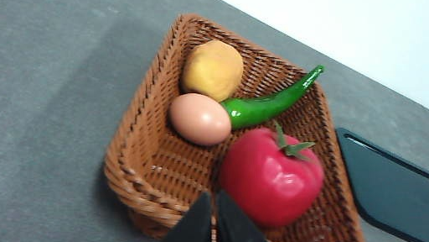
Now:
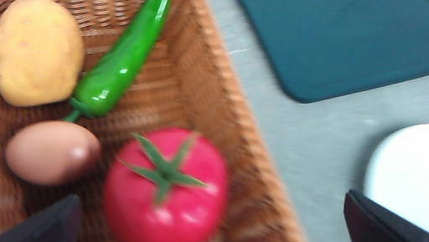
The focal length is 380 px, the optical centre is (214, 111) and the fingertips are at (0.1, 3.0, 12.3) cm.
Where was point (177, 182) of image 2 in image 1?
[295, 155]
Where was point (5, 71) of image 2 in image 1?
[202, 59]
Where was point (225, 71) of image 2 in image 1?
[333, 142]
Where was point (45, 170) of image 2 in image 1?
[192, 121]
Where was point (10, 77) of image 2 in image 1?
[203, 64]
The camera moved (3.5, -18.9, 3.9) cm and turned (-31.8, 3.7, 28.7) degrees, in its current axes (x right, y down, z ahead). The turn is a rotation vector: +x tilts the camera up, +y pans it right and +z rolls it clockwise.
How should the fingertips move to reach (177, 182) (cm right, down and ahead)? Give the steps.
Match in image 1: (295, 155)
Lens distortion: small
With the camera's turn undone = (295, 155) rotated by (31.8, -3.7, -28.7) degrees = (234, -103)
Shift in y = -103 - 182 = -285 px
Pixels from centre = -103 - 111 = -214 px
Depth = (focal length * move down - pixels from centre * move ahead) / shift = (380 * (-18.9) - (-214) * 3.9) / (-285) = (-7182 - (-834.6)) / (-285) = -6347.4 / (-285) = 22.3 cm
Right of the camera = (x - centre x) * depth / focal length = (177 - 214) * 22.3 / 380 = -2.2 cm
Down from the camera = (y - centre y) * depth / focal length = (182 - 111) * 22.3 / 380 = 4.2 cm
Offset = (right, down, depth) - fingertips = (-2.2, 4.2, 22.3) - (0.1, 3.0, 12.3) = (-2.3, 1.2, 10.0) cm
Would closing now pinch that exact spot? no
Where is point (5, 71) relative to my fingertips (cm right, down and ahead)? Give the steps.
Match in image 1: (202, 59)
Lens distortion: small
With the camera's turn undone = (202, 59) rotated by (31.8, -3.7, -28.7) degrees = (78, -168)
Shift in y = -168 - 71 = -239 px
Pixels from centre = -168 - 111 = -279 px
Depth = (focal length * move down - pixels from centre * move ahead) / shift = (380 * (-18.9) - (-279) * 3.9) / (-239) = (-7182 - (-1088.1)) / (-239) = -6093.9 / (-239) = 25.5 cm
Right of the camera: about -13.9 cm
Down from the camera: about -2.6 cm
Offset = (right, down, depth) - fingertips = (-13.9, -2.6, 25.5) - (0.1, 3.0, 12.3) = (-14.0, -5.6, 13.2) cm
Would closing now pinch that exact spot? no
